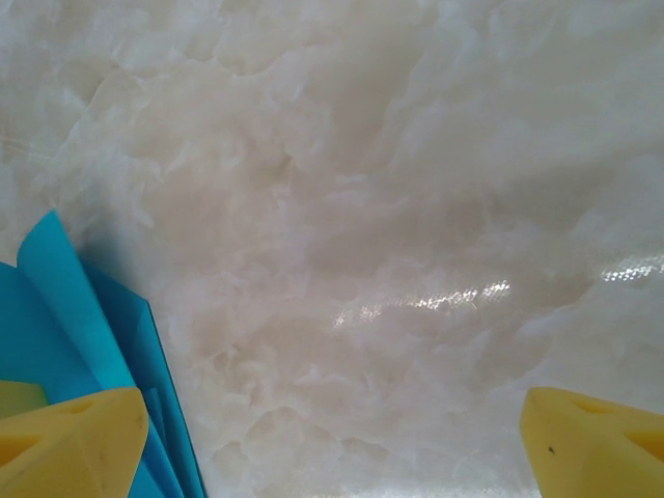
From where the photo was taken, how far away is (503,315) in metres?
0.135

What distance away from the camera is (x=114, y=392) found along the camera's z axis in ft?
0.281

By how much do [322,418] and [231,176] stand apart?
10.9 centimetres

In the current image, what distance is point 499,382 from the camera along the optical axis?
135mm

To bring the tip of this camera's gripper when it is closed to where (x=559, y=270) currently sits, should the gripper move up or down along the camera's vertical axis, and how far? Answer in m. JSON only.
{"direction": "up", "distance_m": 0.030}

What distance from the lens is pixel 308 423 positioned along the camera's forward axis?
163 mm

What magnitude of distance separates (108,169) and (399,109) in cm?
15.8

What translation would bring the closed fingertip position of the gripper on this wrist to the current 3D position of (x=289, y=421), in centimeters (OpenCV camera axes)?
(-1.8, 3.4, 7.3)

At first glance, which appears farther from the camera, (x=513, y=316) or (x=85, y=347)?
(x=85, y=347)

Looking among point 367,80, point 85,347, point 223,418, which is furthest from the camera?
point 85,347

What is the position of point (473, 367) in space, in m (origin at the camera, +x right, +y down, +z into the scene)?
(0.048, 0.039, 0.138)

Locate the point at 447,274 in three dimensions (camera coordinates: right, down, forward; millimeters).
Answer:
(40, 7, 143)

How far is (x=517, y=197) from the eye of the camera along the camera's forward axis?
13.4cm

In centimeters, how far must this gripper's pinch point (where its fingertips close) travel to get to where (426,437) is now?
6.8

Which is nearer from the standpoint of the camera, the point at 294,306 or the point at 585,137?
the point at 585,137

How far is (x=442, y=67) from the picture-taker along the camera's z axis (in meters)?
0.145

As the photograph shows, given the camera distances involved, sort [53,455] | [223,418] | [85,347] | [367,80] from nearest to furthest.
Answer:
[53,455] < [367,80] < [223,418] < [85,347]

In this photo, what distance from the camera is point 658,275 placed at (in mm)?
118

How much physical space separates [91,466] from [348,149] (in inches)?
5.00

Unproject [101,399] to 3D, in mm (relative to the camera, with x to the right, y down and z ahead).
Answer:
(-47, 30, 83)

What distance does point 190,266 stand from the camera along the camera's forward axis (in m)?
0.190

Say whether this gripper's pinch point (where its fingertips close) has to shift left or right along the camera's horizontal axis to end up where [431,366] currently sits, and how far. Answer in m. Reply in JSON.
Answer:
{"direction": "right", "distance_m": 0.034}

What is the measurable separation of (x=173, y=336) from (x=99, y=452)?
4.73 inches

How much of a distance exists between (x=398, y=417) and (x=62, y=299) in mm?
171

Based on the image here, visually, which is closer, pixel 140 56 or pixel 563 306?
pixel 563 306

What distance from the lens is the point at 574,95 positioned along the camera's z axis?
128 millimetres

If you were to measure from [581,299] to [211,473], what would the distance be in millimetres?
167
